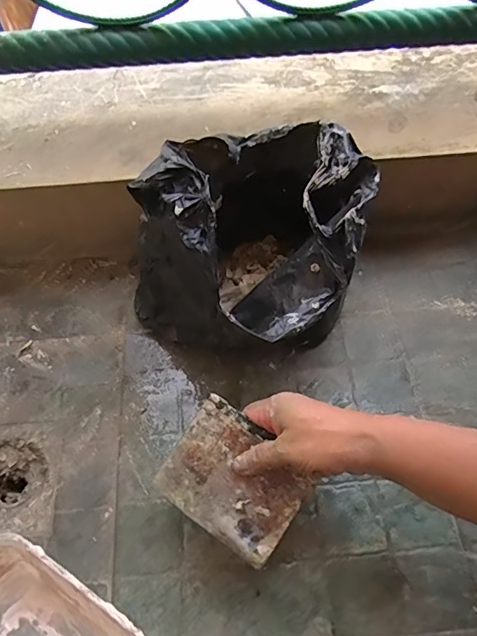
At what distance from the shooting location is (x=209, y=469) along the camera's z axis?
0.407 m

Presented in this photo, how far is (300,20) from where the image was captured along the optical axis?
1.594ft

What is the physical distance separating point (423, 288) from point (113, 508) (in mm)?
448

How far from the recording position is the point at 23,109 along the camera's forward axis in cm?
56.9

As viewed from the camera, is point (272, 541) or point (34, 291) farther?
point (34, 291)

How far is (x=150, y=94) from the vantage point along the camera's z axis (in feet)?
1.923

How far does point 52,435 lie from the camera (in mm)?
504

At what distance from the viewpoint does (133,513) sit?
0.458 meters

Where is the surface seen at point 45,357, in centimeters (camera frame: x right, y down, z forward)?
(-22.9, 4.7, 55.3)

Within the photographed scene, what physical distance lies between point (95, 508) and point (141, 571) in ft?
0.252

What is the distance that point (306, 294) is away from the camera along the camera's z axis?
45.4 centimetres

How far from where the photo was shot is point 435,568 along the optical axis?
16.96 inches

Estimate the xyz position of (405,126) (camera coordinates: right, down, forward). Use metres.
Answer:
(0.200, -0.229, 0.555)

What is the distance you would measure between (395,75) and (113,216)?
41.1 centimetres

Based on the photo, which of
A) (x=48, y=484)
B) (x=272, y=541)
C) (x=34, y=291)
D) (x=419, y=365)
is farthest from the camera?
(x=34, y=291)

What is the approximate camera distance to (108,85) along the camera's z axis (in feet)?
1.948

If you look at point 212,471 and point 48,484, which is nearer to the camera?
point 212,471

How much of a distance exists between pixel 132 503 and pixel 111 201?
0.328 m

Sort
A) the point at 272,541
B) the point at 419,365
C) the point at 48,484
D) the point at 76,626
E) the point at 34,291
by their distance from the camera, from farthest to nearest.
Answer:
the point at 34,291 → the point at 419,365 → the point at 48,484 → the point at 272,541 → the point at 76,626

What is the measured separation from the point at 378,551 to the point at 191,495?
0.612 feet

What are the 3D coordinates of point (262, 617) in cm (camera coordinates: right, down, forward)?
(2.1, 26.6, 41.1)

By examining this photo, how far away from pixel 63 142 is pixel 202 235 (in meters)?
0.272

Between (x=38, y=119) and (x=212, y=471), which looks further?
(x=38, y=119)
